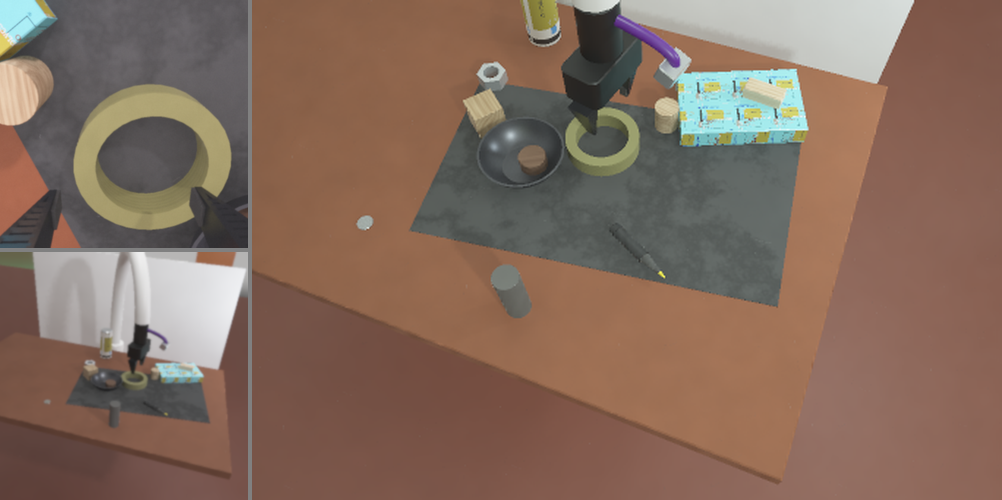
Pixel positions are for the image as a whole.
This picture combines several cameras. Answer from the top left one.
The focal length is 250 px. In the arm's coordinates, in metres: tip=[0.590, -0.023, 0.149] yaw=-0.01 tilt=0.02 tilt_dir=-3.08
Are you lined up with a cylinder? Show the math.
Cylinder: pixel (13, 90)
Going straight down, the gripper lands at: (122, 151)
Error right in the image ≈ -0.061 m
Error up in the image ≈ 0.058 m
Image right, in the arm's axes = (cos(yaw), sin(yaw)) = (cos(-0.01), sin(-0.01)) = (1.000, -0.010)
Image up, in the arm's axes = (-sin(yaw), cos(yaw)) = (0.010, 1.000)
Move = error right × image right + error up × image up = -0.061 × (1.000, -0.010) + 0.058 × (0.010, 1.000) = (-0.060, 0.059) m
Goal = tip + move = (0.590, -0.023) + (-0.060, 0.059) = (0.530, 0.036) m
Distance to move = √((-0.060)² + 0.059²) = 0.084 m
Lined up (within 0.02 m)? 0.084 ≥ 0.02, so no
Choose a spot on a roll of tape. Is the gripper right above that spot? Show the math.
Roll of tape: pixel (166, 200)
Going straight down, the gripper lands at: (122, 151)
Error right in the image ≈ 0.034 m
Error up in the image ≈ -0.035 m
Image right, in the arm's axes = (cos(yaw), sin(yaw)) = (cos(-0.01), sin(-0.01)) = (1.000, -0.010)
Image up, in the arm's axes = (-sin(yaw), cos(yaw)) = (0.010, 1.000)
Move = error right × image right + error up × image up = 0.034 × (1.000, -0.010) + (-0.035) × (0.010, 1.000) = (0.034, -0.035) m
Goal = tip + move = (0.590, -0.023) + (0.034, -0.035) = (0.624, -0.058) m
Distance to move = √(0.034² + (-0.035)²) = 0.049 m
Lined up (within 0.02 m)? 0.049 ≥ 0.02, so no
